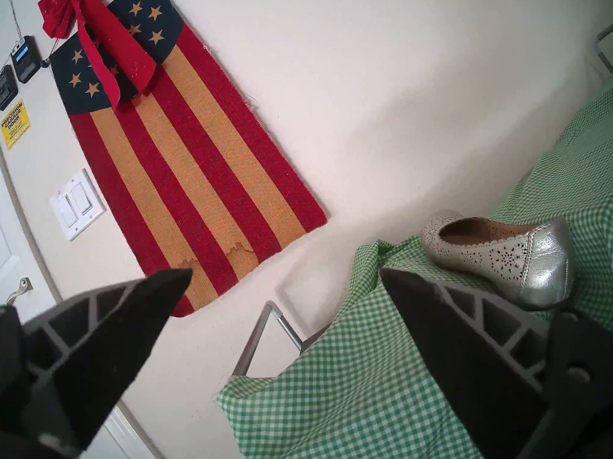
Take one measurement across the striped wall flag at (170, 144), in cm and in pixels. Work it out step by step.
True size ≈ 33.6 cm
Edges: (102, 193), (240, 95)
Apparent size = √((240 - 102)² + (193 - 95)²) = 169 px
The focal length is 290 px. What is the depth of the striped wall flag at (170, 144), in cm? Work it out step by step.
Depth = focal length · true size / apparent size = 290 · 33.6 / 169 = 57.7 cm
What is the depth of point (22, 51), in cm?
64.3
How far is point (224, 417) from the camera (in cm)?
50.8
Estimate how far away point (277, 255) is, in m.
0.525
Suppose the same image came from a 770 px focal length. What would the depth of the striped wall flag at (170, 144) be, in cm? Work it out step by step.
Depth = focal length · true size / apparent size = 770 · 33.6 / 169 = 153.1 cm
